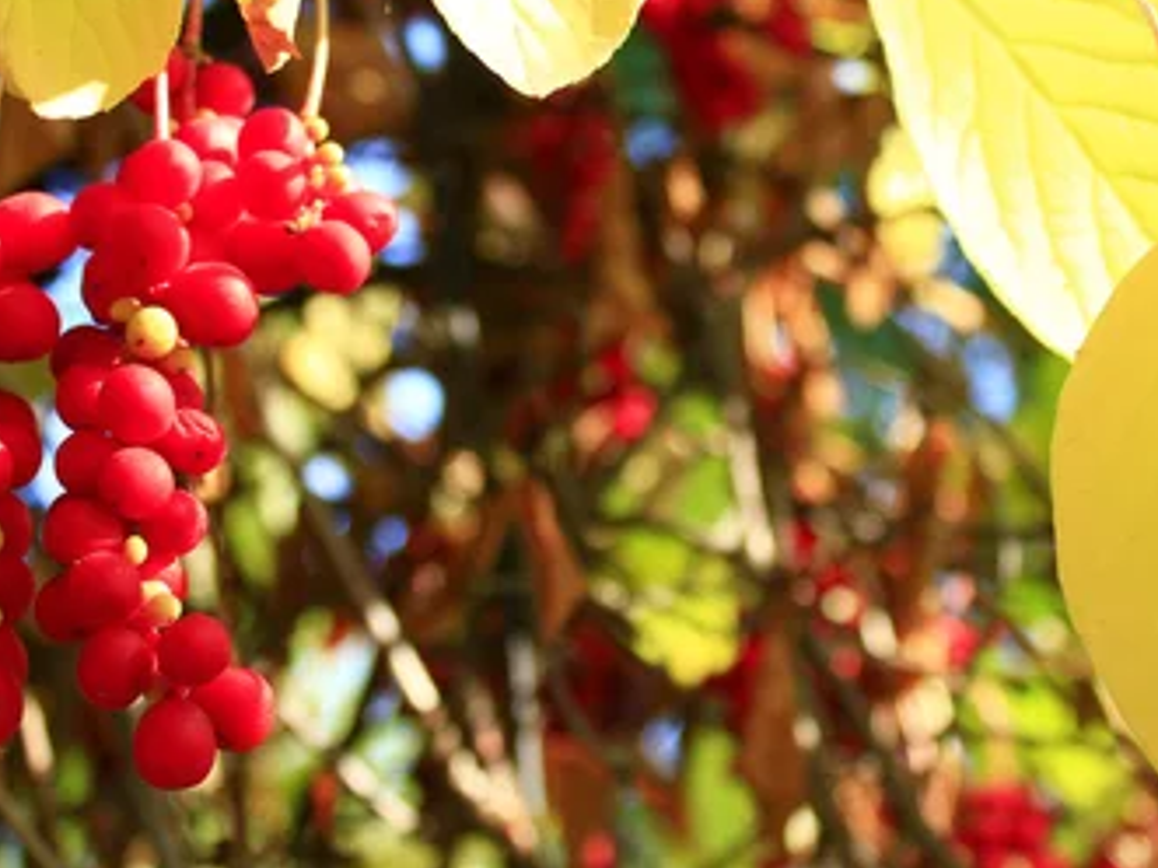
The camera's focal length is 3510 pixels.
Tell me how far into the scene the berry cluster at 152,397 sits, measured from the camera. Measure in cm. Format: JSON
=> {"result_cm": 32.5}
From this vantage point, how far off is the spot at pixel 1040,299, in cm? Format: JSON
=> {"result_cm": 35.1}
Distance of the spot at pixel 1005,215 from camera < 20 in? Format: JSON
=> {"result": true}
